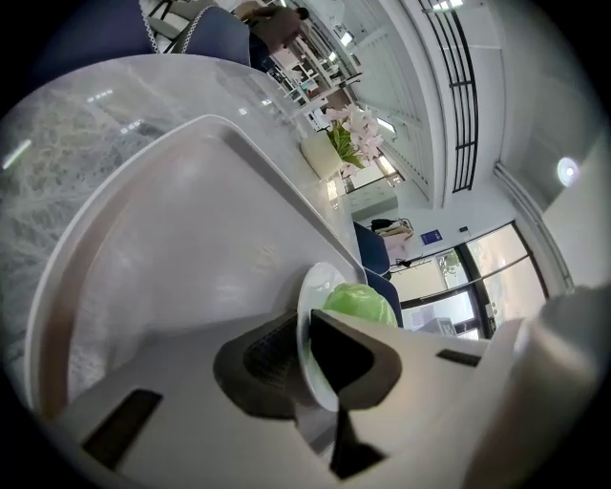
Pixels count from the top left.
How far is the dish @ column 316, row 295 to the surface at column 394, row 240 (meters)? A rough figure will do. 3.03
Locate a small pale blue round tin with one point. Not found.
